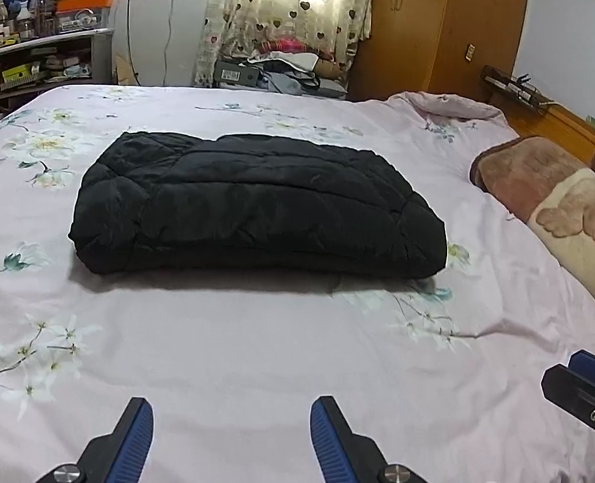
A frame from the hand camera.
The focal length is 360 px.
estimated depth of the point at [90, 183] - 14.8 inches
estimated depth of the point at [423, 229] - 19.0 inches
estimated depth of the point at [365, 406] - 12.1 inches
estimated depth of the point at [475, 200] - 32.9 inches
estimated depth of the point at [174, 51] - 70.7 inches
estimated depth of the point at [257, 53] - 70.0 inches
